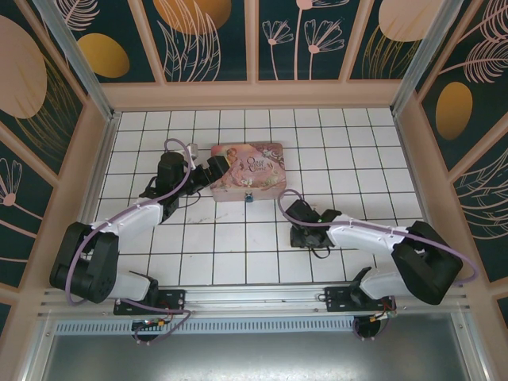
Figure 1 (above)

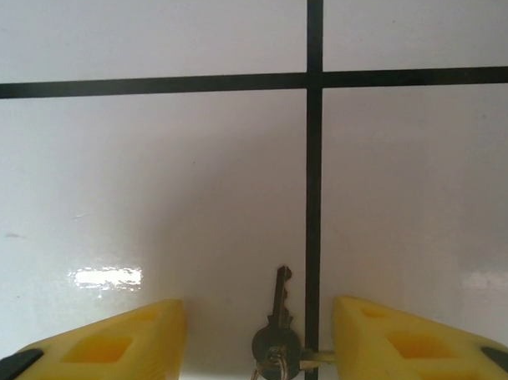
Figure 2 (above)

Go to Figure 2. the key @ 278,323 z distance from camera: 9.4 centimeters
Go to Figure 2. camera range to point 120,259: 9.3 centimeters
